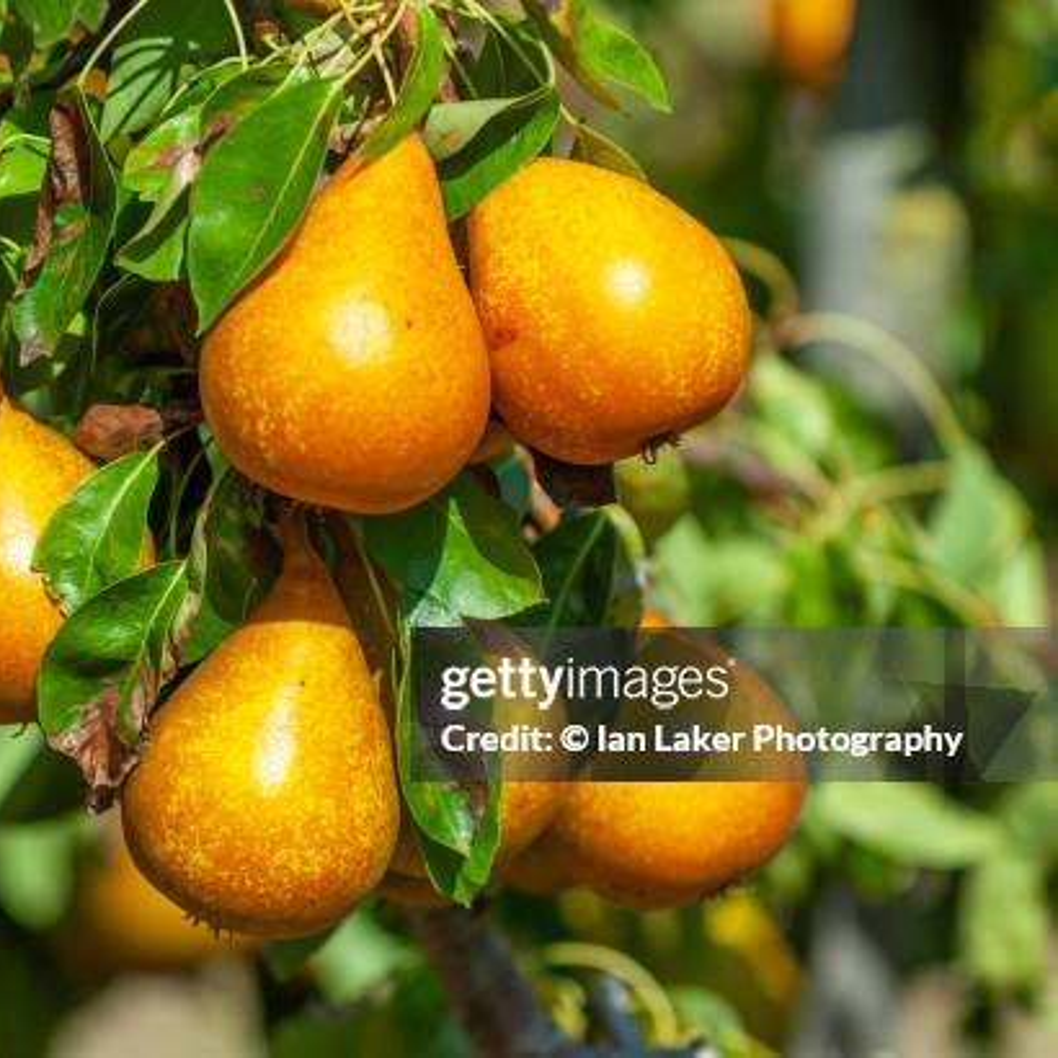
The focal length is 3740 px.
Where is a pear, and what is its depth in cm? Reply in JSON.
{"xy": [272, 770], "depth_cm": 86.8}
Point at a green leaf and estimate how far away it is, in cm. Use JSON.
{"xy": [445, 806], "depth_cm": 89.4}
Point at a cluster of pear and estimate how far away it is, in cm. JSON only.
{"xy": [277, 403], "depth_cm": 83.9}
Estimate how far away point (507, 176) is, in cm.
88.7
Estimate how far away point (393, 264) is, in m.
0.84
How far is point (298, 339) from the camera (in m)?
0.84
